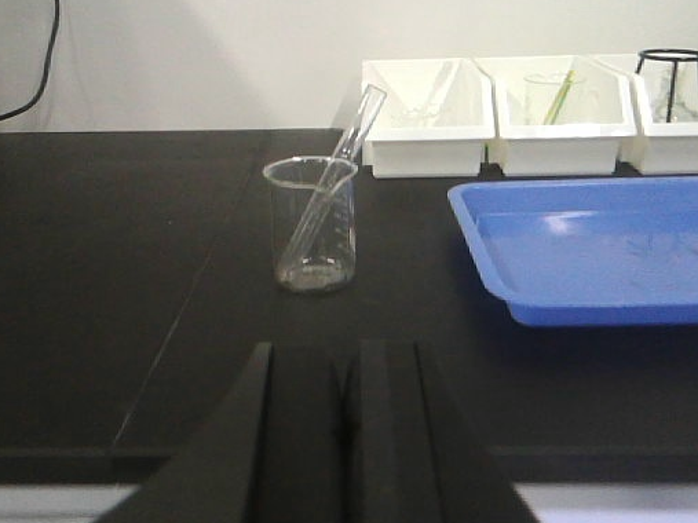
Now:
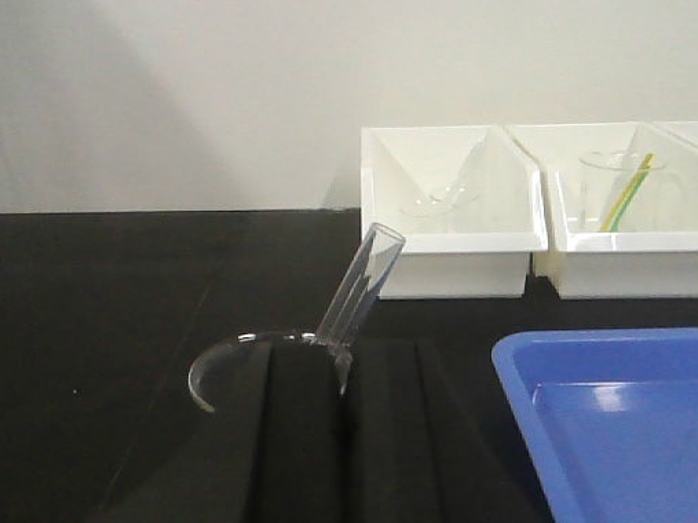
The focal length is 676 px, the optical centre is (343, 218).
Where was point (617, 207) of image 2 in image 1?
[550, 113]
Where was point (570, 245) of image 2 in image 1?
[510, 134]
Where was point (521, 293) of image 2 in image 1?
[476, 173]
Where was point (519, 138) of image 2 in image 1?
[484, 67]
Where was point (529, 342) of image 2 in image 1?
[474, 187]
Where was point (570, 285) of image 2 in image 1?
[511, 165]
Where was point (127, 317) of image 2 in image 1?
[195, 188]
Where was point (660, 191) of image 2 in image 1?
[581, 101]
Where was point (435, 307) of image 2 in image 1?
[415, 181]
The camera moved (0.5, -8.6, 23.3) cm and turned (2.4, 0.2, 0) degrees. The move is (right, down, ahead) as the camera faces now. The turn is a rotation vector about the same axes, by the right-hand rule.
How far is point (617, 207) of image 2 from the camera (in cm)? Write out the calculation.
Match in image 1: (550, 113)
Lens distortion: small
Without the rotation = (550, 113) rotated by (-2.4, -0.2, 0) degrees = (546, 142)
Shift in x = 546 - 617 = -71 px
Pixels from centre = 546 - 343 = 203 px
Depth = (focal length * move right - pixels from centre * move ahead) / shift = (676 * 0.5 - 203 * 23.3) / (-71) = (338 - 4729.9) / (-71) = -4391.9 / (-71) = 61.9 cm
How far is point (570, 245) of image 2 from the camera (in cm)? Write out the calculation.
Match in image 1: (510, 134)
Lens distortion: small
Without the rotation = (510, 134) rotated by (-2.4, -0.2, 0) degrees = (507, 163)
Shift in y = 163 - 245 = -82 px
Pixels from centre = 163 - 218 = -55 px
Depth = (focal length * move down - pixels from centre * move ahead) / shift = (676 * (-8.6) - (-55) * 23.3) / (-82) = (-5813.6 - (-1281.5)) / (-82) = -4532.1 / (-82) = 55.3 cm
